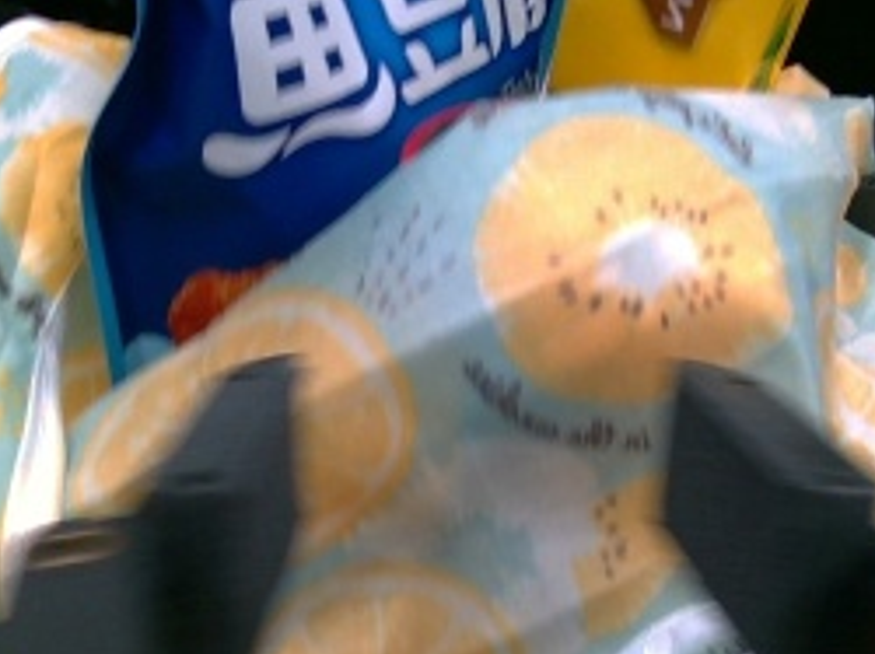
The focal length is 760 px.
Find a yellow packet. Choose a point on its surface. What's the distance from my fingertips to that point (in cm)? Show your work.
Where the fingertips would meet: pixel (501, 430), depth ≈ 11.2 cm
Yellow packet: pixel (677, 40), depth ≈ 14.8 cm
Forward = object depth - fingertip depth = 14.8 - 11.2 = 3.6 cm
Right of the fingertips ≈ 3.8 cm
Down from the fingertips ≈ -7.6 cm
Straight-line distance = sqrt(forward^2 + right^2 + down^2) = sqrt(3.6^2 + 3.8^2 + (-7.6)^2) = 9.2 cm
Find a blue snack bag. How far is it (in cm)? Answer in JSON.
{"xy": [281, 92], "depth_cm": 12.7}
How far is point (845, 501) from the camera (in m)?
0.072
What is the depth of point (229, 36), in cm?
11.7
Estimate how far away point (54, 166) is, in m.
0.131
